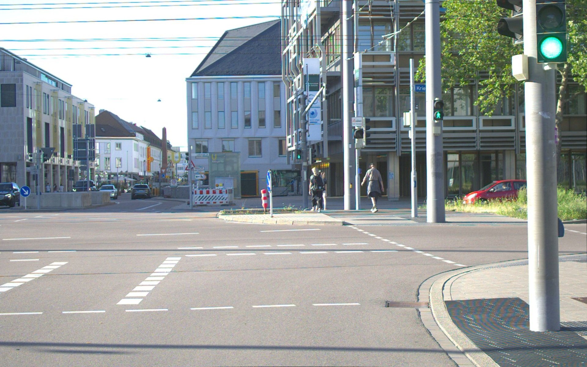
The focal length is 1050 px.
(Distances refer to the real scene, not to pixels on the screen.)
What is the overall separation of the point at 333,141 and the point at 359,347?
185ft

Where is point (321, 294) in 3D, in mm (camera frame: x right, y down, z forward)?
(369, 1411, 12993)

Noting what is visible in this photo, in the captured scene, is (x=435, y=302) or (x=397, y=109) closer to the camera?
(x=435, y=302)

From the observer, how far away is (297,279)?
14.9 meters

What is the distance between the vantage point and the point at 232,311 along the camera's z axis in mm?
11435

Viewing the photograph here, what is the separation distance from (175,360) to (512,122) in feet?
195

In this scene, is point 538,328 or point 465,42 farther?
point 465,42

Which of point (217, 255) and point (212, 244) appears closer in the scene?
point (217, 255)

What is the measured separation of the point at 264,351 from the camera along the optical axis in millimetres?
8988

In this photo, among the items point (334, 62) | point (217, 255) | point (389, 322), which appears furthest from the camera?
point (334, 62)

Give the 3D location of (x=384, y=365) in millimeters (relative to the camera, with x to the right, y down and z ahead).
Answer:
(730, 1454, 8260)

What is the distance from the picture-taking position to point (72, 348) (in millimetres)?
9082

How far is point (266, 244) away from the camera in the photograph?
21603 millimetres

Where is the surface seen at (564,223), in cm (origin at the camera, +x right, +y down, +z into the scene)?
(706, 113, 2712)

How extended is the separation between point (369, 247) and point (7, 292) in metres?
9.27

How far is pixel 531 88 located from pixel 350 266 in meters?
53.0

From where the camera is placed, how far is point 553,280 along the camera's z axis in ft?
47.0

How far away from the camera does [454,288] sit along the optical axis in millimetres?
13644

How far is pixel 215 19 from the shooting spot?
3561 centimetres

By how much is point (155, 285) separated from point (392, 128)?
1994 inches

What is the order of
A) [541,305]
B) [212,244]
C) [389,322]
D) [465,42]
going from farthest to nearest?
[465,42] > [212,244] > [541,305] > [389,322]

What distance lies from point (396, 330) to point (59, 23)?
27.0m

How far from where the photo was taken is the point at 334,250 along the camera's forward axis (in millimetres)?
20299
